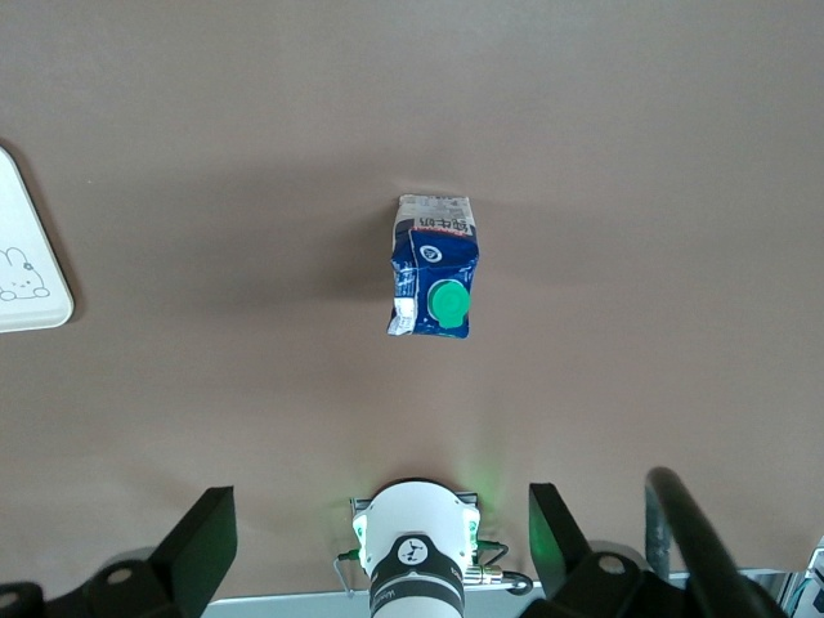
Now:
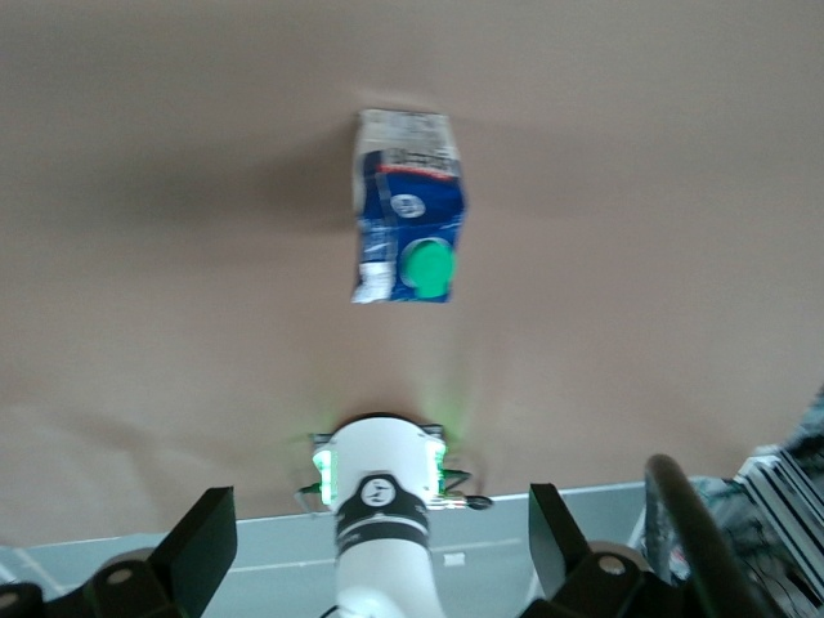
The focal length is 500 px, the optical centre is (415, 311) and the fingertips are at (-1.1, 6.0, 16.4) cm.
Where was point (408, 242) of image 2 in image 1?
[432, 283]
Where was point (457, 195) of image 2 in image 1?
[472, 246]
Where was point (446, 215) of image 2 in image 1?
[463, 260]
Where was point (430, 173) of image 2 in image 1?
[451, 232]
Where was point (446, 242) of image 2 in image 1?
[463, 283]
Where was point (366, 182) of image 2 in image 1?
[398, 238]
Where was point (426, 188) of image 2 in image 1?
[447, 242]
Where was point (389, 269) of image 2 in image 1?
[415, 304]
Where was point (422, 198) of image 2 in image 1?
[444, 249]
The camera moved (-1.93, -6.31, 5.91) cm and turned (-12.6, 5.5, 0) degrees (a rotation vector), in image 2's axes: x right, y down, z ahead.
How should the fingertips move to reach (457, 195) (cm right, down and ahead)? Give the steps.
Match in image 1: (472, 246)
Lens distortion: small
Corrected for the turn = (472, 246) rotated by (12.6, -5.5, 0) degrees = (425, 130)
Disparity in y = 130 - 195 = -65 px
Pixels from centre = 130 - 311 = -181 px
Depth = (focal length * move down - pixels from centre * move ahead) / disparity = (500 * (-6.31) - (-181) * 5.91) / (-65) = (-3155 - (-1069.71)) / (-65) = -2085.29 / (-65) = 32.1 cm
Right of the camera = (x - centre x) * depth / focal length = (457 - 415) * 32.1 / 500 = 2.7 cm
Down from the camera = (y - centre y) * depth / focal length = (195 - 311) * 32.1 / 500 = -7.4 cm
From the fingertips = (right, down, depth) - fingertips = (2.7, -7.4, 32.1) - (-1.1, 6.0, 16.4) = (3.8, -13.4, 15.7) cm
Between the fingers? no
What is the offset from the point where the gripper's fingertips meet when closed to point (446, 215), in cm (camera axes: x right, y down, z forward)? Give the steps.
Match in image 1: (463, 260)
Lens distortion: small
Corrected for the turn = (463, 260) rotated by (12.6, -5.5, 0) degrees = (416, 145)
Disparity in y = 145 - 215 = -70 px
Pixels from centre = 145 - 311 = -166 px
Depth = (focal length * move down - pixels from centre * move ahead) / disparity = (500 * (-6.31) - (-166) * 5.91) / (-70) = (-3155 - (-981.06)) / (-70) = -2173.94 / (-70) = 31.1 cm
Right of the camera = (x - centre x) * depth / focal length = (446 - 415) * 31.1 / 500 = 1.9 cm
Down from the camera = (y - centre y) * depth / focal length = (215 - 311) * 31.1 / 500 = -6.0 cm
From the fingertips = (right, down, depth) - fingertips = (1.9, -6.0, 31.1) - (-1.1, 6.0, 16.4) = (3.0, -12.0, 14.7) cm
Between the fingers? no
